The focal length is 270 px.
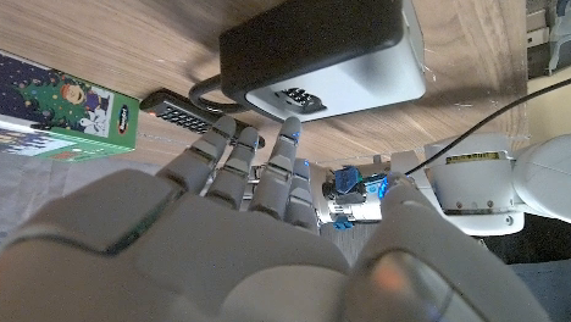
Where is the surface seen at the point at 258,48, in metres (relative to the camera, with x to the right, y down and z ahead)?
(-0.018, -0.067, 0.170)

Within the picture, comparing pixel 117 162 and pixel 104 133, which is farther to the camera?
pixel 117 162

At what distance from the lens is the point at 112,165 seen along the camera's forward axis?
0.632m

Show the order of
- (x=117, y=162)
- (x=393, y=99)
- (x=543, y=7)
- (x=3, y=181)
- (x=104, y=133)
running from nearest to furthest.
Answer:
(x=393, y=99), (x=104, y=133), (x=3, y=181), (x=117, y=162), (x=543, y=7)

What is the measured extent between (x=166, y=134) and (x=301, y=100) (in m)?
0.316

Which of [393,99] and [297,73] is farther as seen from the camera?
[393,99]

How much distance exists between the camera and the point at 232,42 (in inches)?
7.11

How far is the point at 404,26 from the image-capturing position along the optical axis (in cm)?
13.3

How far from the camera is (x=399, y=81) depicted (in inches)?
6.59

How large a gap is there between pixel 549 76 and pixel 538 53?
0.211 metres

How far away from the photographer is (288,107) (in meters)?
0.208

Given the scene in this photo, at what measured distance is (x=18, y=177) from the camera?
1.677 feet

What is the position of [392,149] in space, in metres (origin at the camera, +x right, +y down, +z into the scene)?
(0.204, -0.022, 0.525)

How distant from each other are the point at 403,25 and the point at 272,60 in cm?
7.4

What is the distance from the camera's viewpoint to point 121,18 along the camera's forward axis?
17.2 centimetres

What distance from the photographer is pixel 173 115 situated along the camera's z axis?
0.969 ft

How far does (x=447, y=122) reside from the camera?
0.377 meters

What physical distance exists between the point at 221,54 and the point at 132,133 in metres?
0.164

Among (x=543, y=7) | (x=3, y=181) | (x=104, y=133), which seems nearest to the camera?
(x=104, y=133)

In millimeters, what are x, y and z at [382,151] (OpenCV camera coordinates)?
(193, -18, 544)

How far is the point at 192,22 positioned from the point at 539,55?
9.398 feet

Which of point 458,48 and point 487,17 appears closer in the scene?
point 487,17

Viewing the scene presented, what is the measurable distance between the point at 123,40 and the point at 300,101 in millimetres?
137
